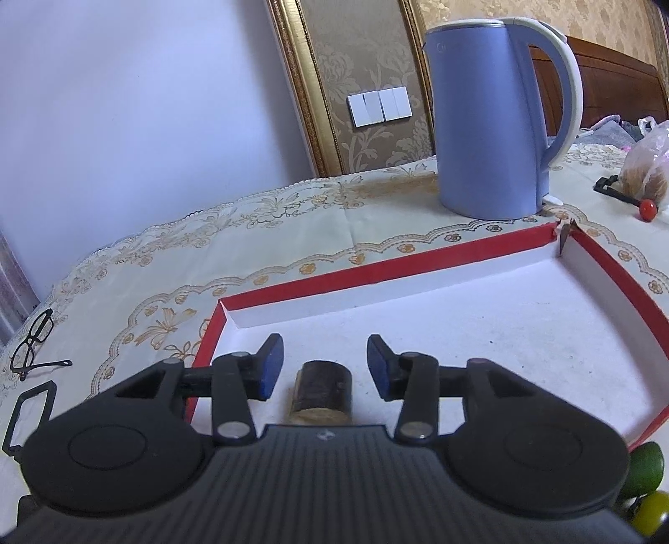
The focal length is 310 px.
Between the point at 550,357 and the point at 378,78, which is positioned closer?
the point at 550,357

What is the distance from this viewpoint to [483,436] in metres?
0.05

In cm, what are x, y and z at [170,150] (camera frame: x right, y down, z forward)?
(-45.3, -33.4, 78.8)

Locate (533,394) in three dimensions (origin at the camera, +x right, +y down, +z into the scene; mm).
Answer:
(57, 36, 66)

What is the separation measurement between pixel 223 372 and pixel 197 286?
0.972 feet

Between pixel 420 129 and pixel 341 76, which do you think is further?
pixel 420 129

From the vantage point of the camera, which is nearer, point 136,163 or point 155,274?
point 155,274

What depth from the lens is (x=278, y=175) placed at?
2.912 ft

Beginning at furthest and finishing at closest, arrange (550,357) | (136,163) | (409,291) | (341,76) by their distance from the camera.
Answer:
(136,163) > (341,76) > (409,291) > (550,357)

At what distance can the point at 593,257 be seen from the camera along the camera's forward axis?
184 millimetres

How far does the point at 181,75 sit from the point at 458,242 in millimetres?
844

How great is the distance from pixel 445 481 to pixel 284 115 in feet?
2.98

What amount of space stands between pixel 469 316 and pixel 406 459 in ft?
0.60

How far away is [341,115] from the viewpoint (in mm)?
761

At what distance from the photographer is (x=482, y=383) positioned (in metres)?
0.07

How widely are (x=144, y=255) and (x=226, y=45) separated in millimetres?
627

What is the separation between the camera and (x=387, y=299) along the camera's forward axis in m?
0.25

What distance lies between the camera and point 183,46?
65.4cm

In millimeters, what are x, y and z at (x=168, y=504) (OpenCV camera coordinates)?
(-28, 42, 37)

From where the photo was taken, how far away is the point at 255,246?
40.5 centimetres

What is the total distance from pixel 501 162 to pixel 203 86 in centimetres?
79.6

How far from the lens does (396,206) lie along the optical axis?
40.8cm

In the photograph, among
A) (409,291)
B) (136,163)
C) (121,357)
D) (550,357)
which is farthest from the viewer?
(136,163)
